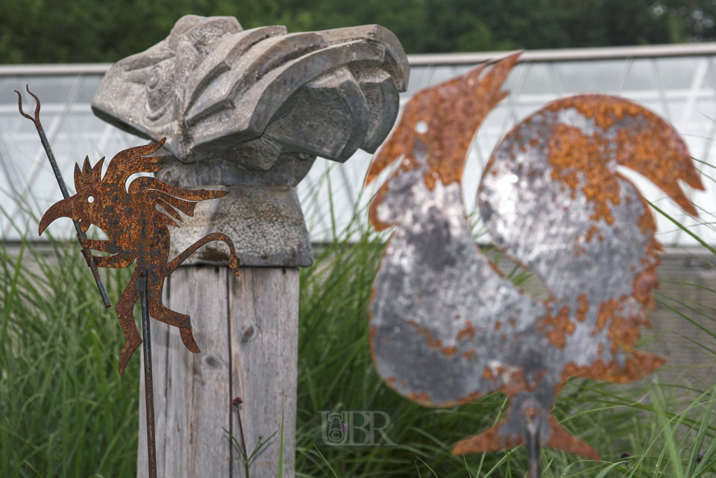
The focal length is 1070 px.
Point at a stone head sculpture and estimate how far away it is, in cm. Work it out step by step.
Pixel: (255, 120)
Endpoints: (98, 116), (405, 87)
Size in pixels = √((405 − 98)² + (116 − 87)²) = 308 px
Physical size ≈ 54.5 cm
Depth = focal length × physical size ÷ size in pixels = 1070 × 54.5 ÷ 308 = 189.3 cm
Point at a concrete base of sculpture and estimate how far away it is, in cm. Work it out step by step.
Pixel: (249, 228)
Endpoints: (170, 231), (304, 226)
Size in pixels = √((304 − 170)² + (231 − 226)²) = 134 px
Physical size ≈ 24.6 cm
Depth = focal length × physical size ÷ size in pixels = 1070 × 24.6 ÷ 134 = 196.4 cm
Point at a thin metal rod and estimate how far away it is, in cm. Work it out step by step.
Pixel: (64, 191)
Endpoints: (25, 85), (109, 306)
Size in pixels = √((109 − 25)² + (306 − 85)²) = 236 px
Physical size ≈ 37.1 cm
Depth = focal length × physical size ÷ size in pixels = 1070 × 37.1 ÷ 236 = 168.2 cm
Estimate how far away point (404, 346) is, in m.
1.458
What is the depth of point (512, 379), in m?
1.470
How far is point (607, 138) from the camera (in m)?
1.465
